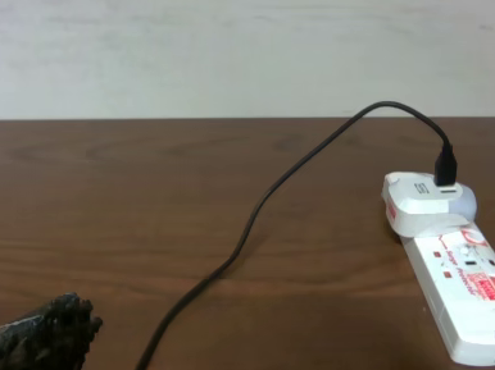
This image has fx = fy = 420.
How far is it, along the gripper's heading, from the fingertips to the charger?
(A) 24.6 cm
(B) 16.4 cm
(C) 37.0 cm
(D) 55.7 cm
-> (A)
Compared with the jaws, is the socket on the left or the right?
(A) right
(B) left
-> (A)
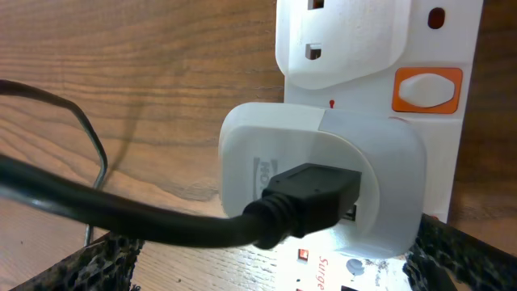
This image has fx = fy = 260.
How far is it, along the gripper's heading, from the fingertips to the orange switch @ (428, 87)?
-> 1.8 cm
Compared with the jaws, is the white adapter @ (343, 144) on the left or the right?
(A) left
(B) right
-> (B)
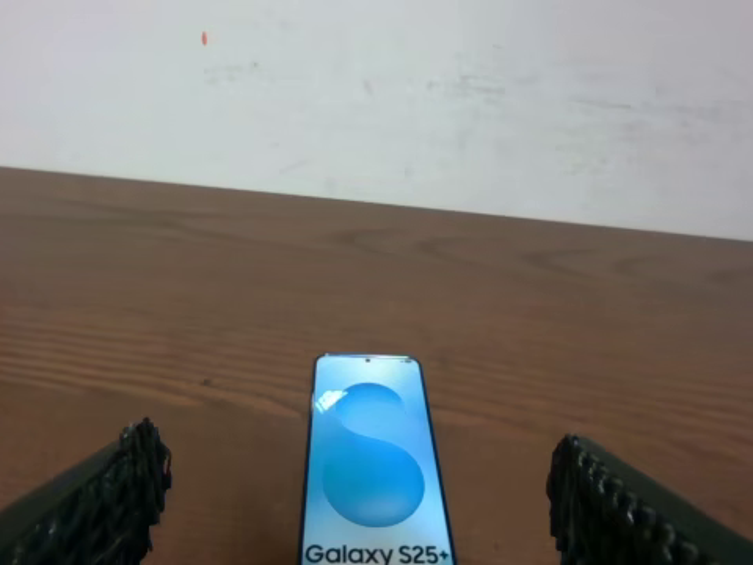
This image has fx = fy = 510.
How far is it, along the gripper's heading, from the fingertips to the phone @ (369, 455)?
(A) 24.3 cm
(B) 14.6 cm
-> (B)
